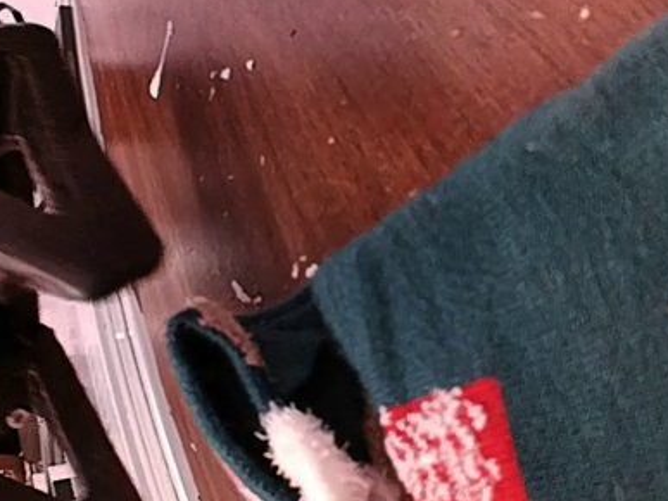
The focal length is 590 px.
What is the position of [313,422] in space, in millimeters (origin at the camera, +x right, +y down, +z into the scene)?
(-3, 23, 78)

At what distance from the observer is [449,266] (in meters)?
0.065

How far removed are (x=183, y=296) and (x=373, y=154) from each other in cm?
10.9

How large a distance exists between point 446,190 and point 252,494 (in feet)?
0.172

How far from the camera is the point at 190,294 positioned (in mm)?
182

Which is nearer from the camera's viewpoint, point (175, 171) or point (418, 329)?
point (418, 329)

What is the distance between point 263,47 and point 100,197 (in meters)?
0.068

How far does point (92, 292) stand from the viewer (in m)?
0.067

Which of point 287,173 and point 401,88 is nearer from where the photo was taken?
point 401,88

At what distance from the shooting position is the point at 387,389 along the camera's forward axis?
7.0 cm

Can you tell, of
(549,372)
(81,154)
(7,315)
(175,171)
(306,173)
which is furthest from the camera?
(175,171)

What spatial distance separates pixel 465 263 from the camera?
64 millimetres

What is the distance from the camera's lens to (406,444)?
0.221ft

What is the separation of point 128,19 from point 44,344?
6.64 inches

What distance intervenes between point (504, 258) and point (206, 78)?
5.06 inches

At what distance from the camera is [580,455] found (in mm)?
51

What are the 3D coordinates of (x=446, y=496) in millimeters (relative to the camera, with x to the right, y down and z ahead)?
(13, 28, 62)

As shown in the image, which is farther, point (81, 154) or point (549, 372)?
point (81, 154)

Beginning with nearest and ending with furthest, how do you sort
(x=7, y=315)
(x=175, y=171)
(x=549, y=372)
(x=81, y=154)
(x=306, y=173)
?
1. (x=549, y=372)
2. (x=81, y=154)
3. (x=306, y=173)
4. (x=7, y=315)
5. (x=175, y=171)

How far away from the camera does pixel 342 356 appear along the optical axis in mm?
84

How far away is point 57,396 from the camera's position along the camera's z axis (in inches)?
5.02

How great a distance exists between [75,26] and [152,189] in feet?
0.878

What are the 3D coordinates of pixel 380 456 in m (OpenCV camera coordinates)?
(0.006, 0.028, 0.076)
